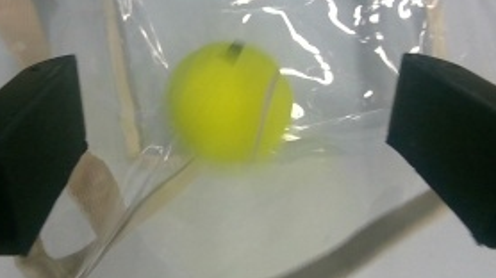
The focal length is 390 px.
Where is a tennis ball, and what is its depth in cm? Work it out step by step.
Position in the image: (231, 102)
Edge pixels: (167, 113), (292, 91)
Apparent span = sqrt((292 - 167)^2 + (113 - 91)^2) = 127 px
Physical span: about 9.7 cm
Distance from the camera = focal length * physical span / apparent span = 390 * 9.7 / 127 = 29.8 cm
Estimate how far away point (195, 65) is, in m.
0.292
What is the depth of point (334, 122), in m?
0.298
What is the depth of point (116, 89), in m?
0.292
